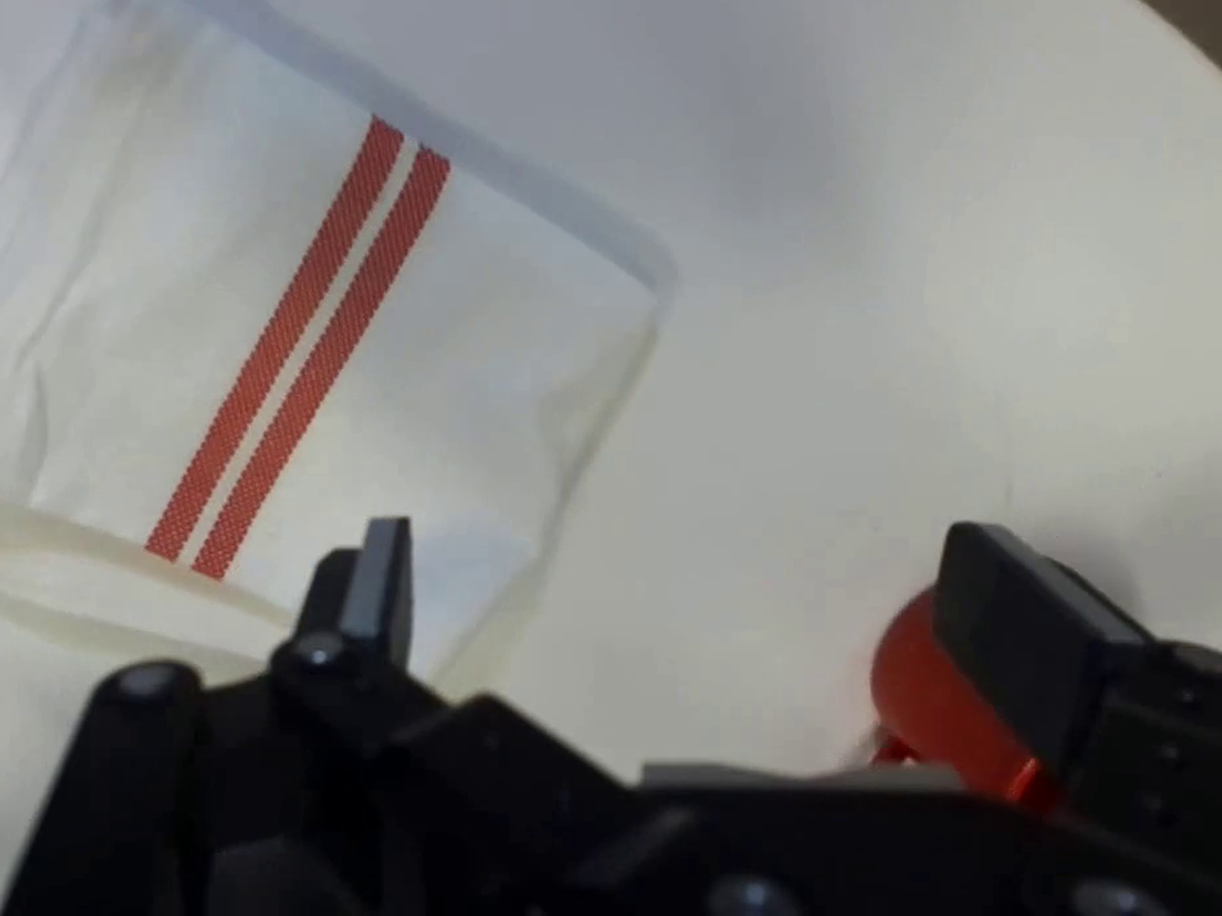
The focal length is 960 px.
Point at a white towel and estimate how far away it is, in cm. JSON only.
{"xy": [281, 339], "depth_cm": 28.8}
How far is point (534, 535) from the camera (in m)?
0.325
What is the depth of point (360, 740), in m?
0.100
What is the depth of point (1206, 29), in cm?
105.7
